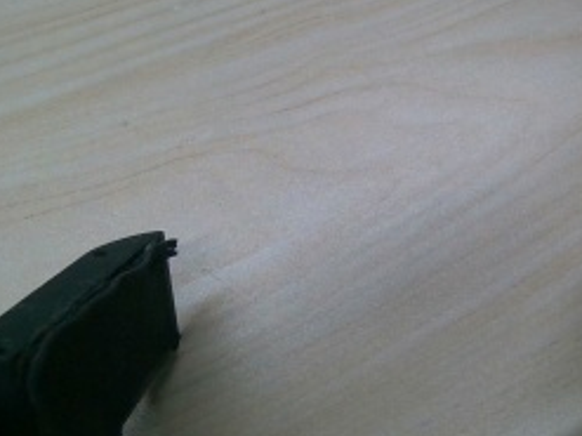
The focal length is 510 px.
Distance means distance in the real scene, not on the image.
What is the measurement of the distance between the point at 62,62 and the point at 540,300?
0.129 m

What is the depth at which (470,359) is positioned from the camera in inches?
3.61

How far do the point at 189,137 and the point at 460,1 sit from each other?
0.081 metres

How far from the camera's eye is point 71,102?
135mm

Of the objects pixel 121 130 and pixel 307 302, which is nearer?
pixel 307 302

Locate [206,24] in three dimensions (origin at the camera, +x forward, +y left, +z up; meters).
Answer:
(0.142, 0.022, 0.051)

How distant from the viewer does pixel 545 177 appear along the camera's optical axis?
0.107 m

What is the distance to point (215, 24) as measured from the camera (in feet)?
0.465

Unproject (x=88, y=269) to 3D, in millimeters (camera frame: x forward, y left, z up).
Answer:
(78, 28, -7)

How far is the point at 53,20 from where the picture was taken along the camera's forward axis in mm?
150

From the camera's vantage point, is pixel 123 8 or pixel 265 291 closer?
pixel 265 291

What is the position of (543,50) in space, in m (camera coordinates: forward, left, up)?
(0.123, -0.065, 0.043)

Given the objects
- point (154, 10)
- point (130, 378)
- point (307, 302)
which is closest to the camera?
point (130, 378)

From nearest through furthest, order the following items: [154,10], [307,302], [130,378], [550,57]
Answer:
[130,378] < [307,302] < [550,57] < [154,10]

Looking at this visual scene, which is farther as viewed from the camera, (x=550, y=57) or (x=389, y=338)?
(x=550, y=57)

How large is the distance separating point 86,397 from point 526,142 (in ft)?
0.325

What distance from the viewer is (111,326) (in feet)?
0.243

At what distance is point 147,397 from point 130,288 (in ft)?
0.099

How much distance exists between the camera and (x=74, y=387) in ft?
0.220

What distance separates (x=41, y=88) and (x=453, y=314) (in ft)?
0.374

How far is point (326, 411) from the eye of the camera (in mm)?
92

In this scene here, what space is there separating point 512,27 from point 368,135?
0.052 meters

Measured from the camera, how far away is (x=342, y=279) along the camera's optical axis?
103 millimetres
